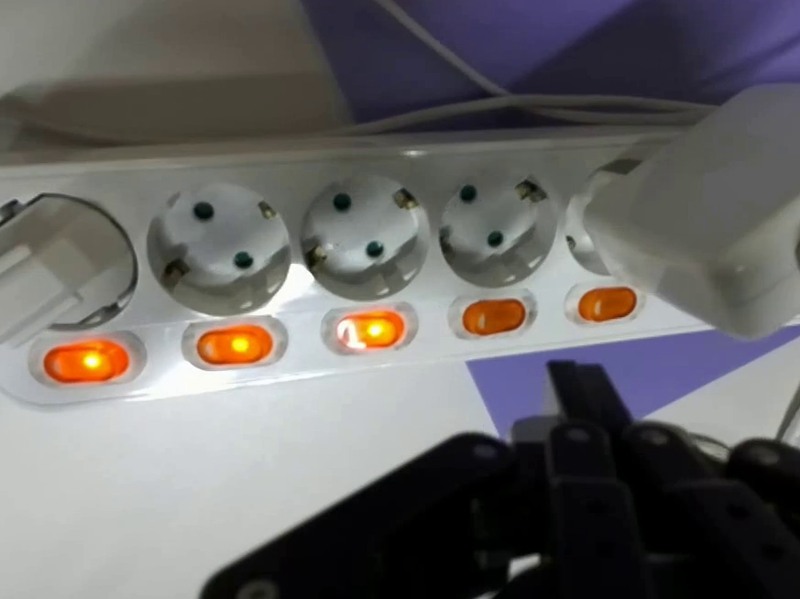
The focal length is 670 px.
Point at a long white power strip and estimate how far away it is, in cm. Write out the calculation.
Location: (391, 248)
Edge pixels: (306, 140), (325, 374)
Span in pixels = sqrt((325 - 306)^2 + (374 - 140)^2) = 235 px
Actual span: about 7.4 cm
Depth = focal length * actual span / span in pixels = 670 * 7.4 / 235 = 21.1 cm
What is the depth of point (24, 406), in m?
0.200
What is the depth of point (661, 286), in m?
0.181
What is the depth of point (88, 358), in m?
0.198
